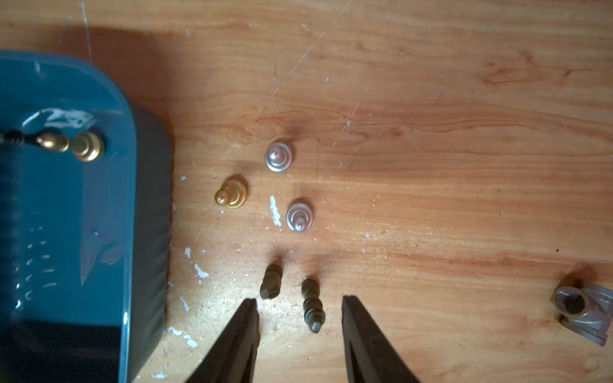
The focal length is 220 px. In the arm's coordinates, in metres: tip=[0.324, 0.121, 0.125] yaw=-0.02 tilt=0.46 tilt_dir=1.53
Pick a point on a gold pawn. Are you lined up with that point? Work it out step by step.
Gold pawn: at (230, 196)
Where the gripper would land: (300, 242)
Error right in the image ≈ -0.056 m
Error up in the image ≈ 0.043 m
Image right, in the arm's axes = (cos(yaw), sin(yaw)) = (cos(-0.02), sin(-0.02)) = (1.000, -0.020)
Image up, in the arm's axes = (-sin(yaw), cos(yaw)) = (0.020, 1.000)
Move = error right × image right + error up × image up = -0.056 × (1.000, -0.020) + 0.043 × (0.020, 1.000) = (-0.055, 0.044) m
Goal = tip + move = (0.324, 0.121) + (-0.055, 0.044) = (0.269, 0.165) m
Distance to move = √((-0.055)² + 0.044²) = 0.070 m
Lined up (within 0.02 m)? 0.070 ≥ 0.02, so no
